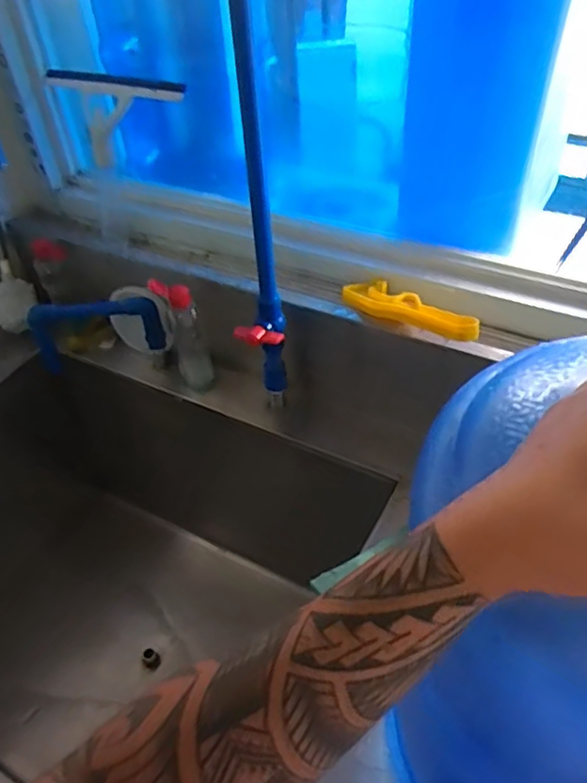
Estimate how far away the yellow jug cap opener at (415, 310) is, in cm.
73.2
